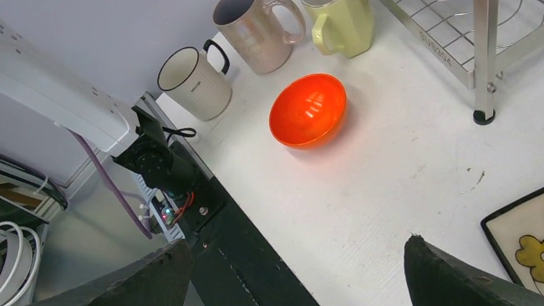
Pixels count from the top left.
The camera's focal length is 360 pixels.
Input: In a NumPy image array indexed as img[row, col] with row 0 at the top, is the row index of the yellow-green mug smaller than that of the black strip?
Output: yes
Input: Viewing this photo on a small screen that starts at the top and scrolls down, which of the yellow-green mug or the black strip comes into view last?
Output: the black strip
